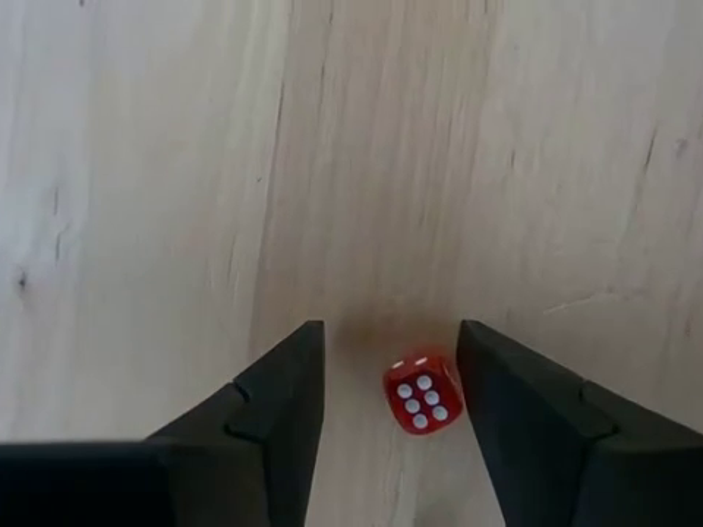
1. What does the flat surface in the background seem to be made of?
Light-colored wood
2. If you measured straight from the small red die seen at (422,395) to the spot at (655,195) with a ruler, what would you get? Report lengths in millimetres. Use a full sentence.
The straight-line distance between the small red die seen at (422,395) and the spot at (655,195) is 63 mm.
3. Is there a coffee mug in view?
No, there isn't.
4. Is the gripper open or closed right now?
The gripper is open.
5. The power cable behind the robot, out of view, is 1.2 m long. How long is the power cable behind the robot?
1.2 m
